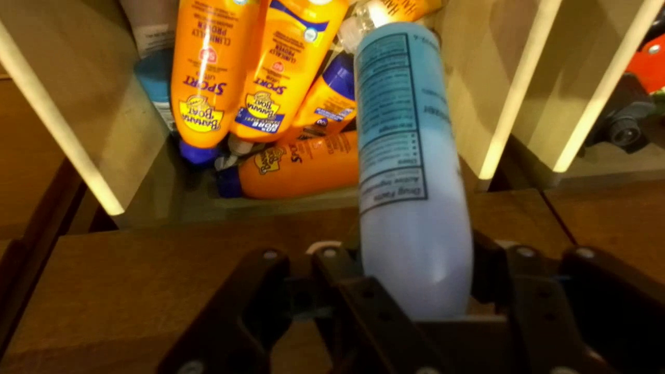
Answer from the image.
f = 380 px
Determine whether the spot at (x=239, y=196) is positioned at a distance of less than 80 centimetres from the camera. yes
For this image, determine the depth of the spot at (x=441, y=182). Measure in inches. 5.1 inches
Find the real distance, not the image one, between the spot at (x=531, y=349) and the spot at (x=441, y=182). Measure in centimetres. 6.4 centimetres
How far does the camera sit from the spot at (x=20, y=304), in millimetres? 241 millimetres
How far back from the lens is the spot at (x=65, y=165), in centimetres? 32.1 centimetres
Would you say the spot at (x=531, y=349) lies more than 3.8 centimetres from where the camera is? yes
